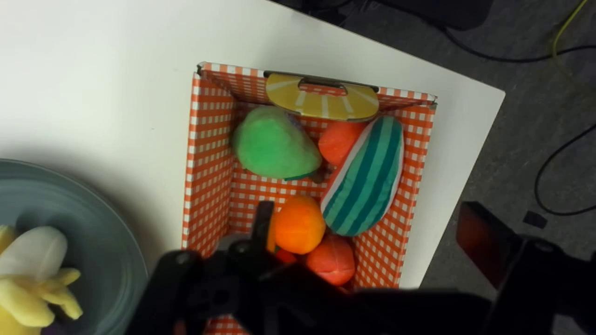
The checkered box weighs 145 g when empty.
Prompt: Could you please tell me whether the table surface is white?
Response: Yes, it is white.

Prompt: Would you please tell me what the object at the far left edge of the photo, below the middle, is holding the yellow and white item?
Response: It is a dark grey-green round dish, like a bowl or plate.

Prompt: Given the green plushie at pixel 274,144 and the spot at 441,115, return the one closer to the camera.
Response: green plushie at pixel 274,144

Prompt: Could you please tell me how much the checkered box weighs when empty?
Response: 145 g

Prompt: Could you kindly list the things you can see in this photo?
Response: There is a red-and-white checkered box holding a striped green plush, a plain green plush and several orange and red round items, plus a dark dish with a yellow and white soft toy, a white table, and black cables.

